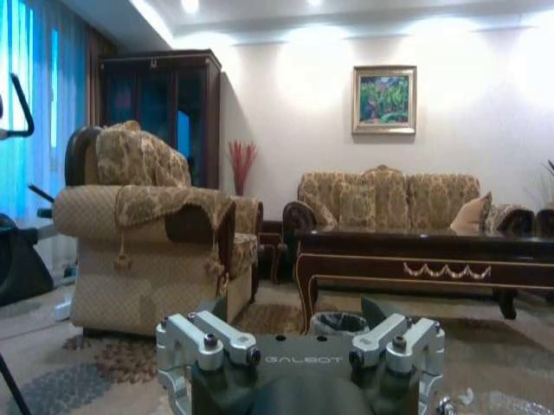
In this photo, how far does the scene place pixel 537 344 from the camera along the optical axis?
166.3 cm

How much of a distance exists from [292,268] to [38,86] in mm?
3122

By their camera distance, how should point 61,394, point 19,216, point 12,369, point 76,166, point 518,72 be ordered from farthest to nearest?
point 518,72
point 19,216
point 76,166
point 12,369
point 61,394

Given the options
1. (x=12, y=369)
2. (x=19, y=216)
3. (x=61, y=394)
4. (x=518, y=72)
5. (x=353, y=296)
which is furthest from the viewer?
(x=518, y=72)

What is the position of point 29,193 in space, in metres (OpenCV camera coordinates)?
(-2.676, -0.114, 2.937)

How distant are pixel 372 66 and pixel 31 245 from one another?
372.9cm

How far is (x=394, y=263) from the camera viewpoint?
1.534 m

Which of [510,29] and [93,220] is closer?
[93,220]

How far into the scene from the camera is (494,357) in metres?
1.501

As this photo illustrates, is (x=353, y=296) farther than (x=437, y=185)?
No

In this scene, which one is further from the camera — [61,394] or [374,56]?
[374,56]

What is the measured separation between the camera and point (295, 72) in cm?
363.2

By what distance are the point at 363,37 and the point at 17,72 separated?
381.4 cm

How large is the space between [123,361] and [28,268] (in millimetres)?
1453

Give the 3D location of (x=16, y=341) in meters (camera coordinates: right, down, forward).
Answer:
(-1.450, 0.553, 1.509)

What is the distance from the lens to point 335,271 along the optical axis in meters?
1.578

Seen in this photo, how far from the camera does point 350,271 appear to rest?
1568mm

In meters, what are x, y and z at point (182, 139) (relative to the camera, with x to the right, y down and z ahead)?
(-1.242, -0.643, 3.487)

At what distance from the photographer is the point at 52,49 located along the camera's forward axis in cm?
316.0

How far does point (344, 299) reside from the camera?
2383 millimetres

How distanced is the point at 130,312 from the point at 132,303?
39 mm

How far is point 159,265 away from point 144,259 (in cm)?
9.0

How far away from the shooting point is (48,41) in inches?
122.53
